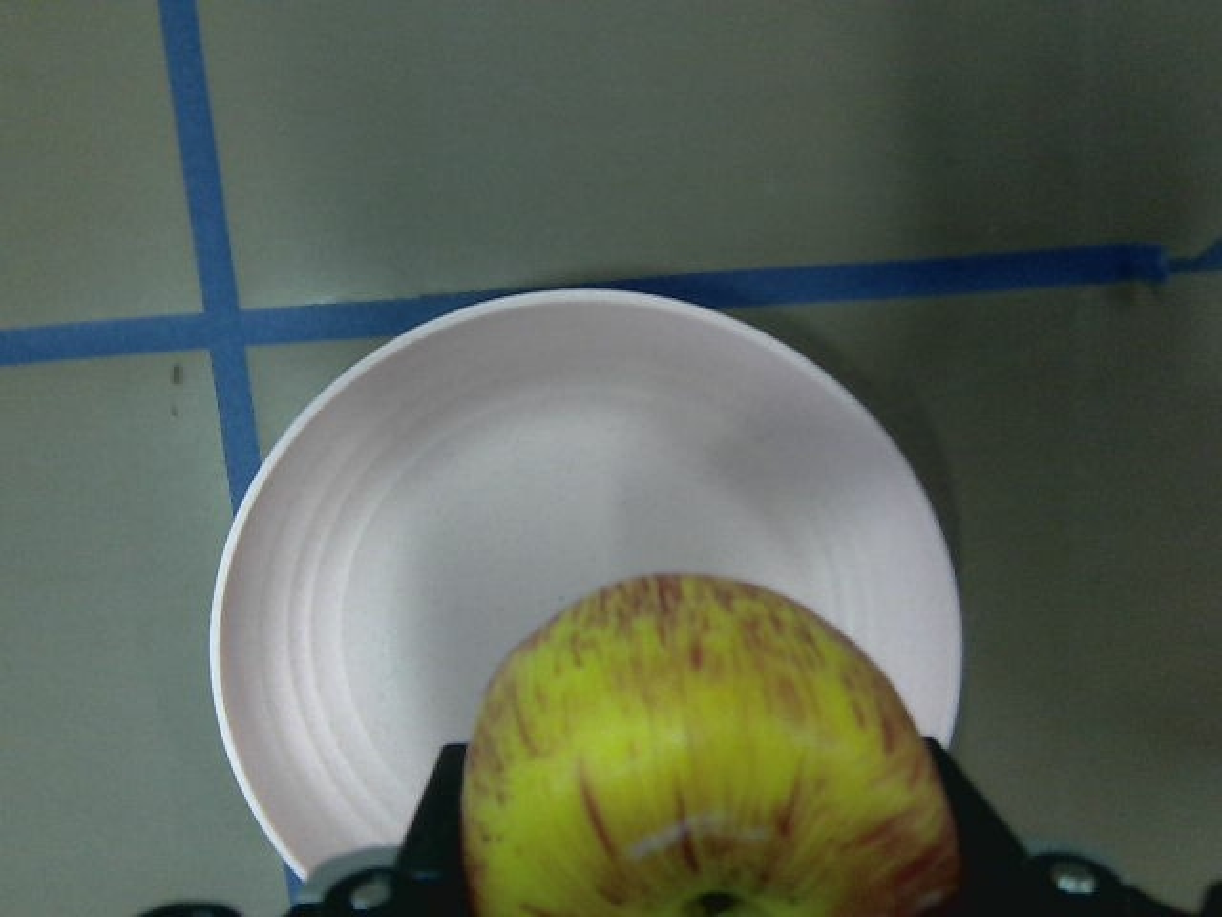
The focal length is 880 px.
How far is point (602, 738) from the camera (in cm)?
11.9
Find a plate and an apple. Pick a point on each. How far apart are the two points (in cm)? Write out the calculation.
Plate: at (537, 449), depth ≈ 24.6 cm
Apple: at (690, 749), depth ≈ 11.8 cm
Difference in the image plane ≈ 5.2 cm
Depth difference = 24.6 − 11.8 = 12.8 cm
Distance = √(difference in the image plane² + depth difference²) = √(5.2² + 12.8²) = 13.8 cm
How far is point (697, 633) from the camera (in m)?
0.129
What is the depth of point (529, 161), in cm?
23.8
